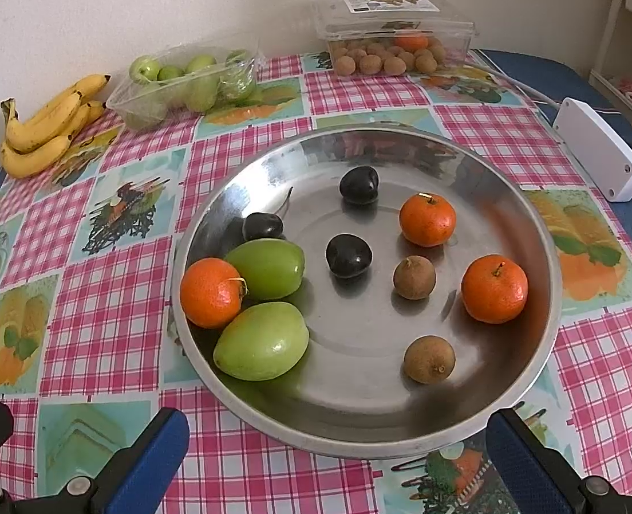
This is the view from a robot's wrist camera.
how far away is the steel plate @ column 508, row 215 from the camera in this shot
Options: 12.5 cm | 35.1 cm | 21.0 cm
21.0 cm
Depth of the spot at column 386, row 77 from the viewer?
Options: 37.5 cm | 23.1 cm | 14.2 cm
37.5 cm
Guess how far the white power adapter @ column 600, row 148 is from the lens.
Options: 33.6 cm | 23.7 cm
23.7 cm
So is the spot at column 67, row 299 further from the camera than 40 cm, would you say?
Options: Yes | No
No
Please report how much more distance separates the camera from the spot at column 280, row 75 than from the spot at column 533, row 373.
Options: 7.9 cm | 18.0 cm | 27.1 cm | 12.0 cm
27.1 cm
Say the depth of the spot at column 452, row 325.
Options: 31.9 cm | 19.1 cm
19.1 cm
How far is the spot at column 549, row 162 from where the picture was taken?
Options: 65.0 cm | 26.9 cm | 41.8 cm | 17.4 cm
26.9 cm
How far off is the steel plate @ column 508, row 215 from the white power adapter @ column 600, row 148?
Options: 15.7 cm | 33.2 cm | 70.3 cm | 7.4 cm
15.7 cm
